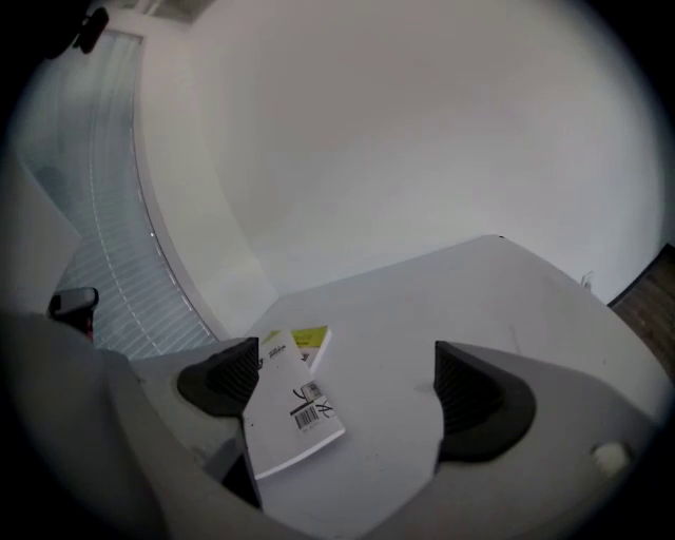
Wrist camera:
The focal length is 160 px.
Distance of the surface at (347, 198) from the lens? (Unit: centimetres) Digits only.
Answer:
43
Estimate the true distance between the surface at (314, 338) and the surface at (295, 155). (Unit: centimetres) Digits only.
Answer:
50
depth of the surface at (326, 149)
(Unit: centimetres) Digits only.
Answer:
38
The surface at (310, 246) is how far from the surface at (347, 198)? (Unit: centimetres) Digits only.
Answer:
19
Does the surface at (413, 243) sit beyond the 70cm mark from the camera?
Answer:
No.
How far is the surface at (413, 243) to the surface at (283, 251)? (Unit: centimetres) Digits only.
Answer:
43
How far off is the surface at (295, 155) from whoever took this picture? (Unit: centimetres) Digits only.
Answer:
41
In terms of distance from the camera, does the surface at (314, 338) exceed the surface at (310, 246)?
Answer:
No.
